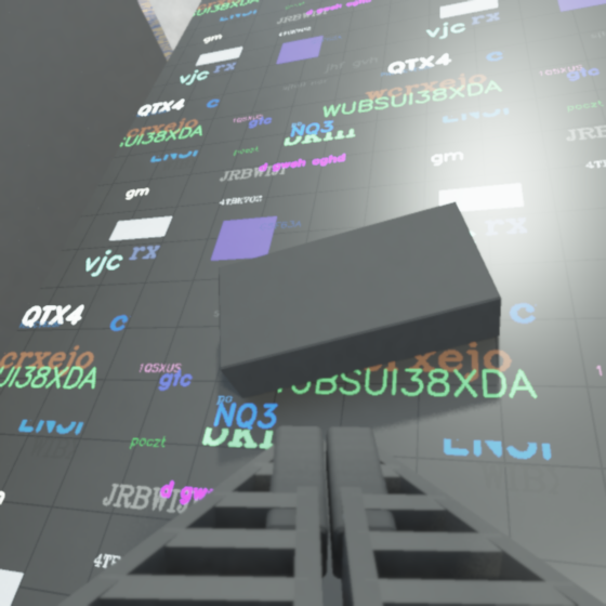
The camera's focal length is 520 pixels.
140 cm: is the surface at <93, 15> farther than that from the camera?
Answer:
No.
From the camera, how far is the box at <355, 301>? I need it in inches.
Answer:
About 9.0 in.
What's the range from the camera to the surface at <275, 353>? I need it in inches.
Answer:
About 8.8 in.
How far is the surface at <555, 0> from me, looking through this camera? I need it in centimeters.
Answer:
About 38.2 cm.
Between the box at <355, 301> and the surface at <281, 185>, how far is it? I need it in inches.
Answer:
About 5.5 in.
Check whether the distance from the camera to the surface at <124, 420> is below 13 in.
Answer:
Yes.
